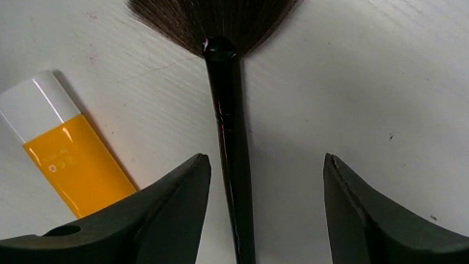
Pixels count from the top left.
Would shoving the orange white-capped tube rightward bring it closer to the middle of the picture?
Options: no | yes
yes
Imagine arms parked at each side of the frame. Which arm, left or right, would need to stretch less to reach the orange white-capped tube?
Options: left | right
left
